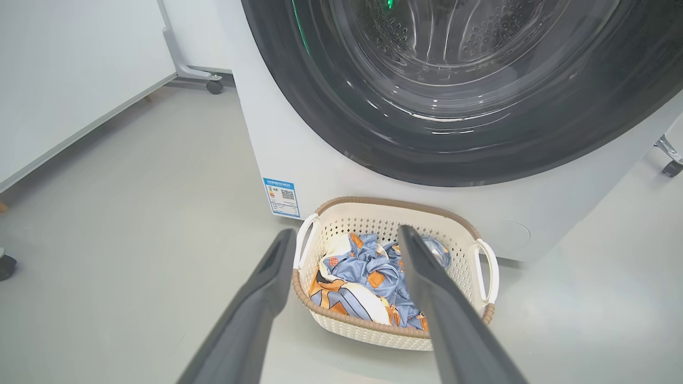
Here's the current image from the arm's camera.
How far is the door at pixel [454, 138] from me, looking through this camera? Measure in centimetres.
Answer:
34.9 cm
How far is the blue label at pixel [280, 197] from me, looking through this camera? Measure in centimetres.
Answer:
56.0 cm
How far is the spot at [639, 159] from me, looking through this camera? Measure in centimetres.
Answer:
32.9 cm
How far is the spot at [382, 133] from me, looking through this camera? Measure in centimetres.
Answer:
37.0 cm
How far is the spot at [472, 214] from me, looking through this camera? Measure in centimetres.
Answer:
46.5 cm
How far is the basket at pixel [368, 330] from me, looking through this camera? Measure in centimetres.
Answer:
34.4 cm
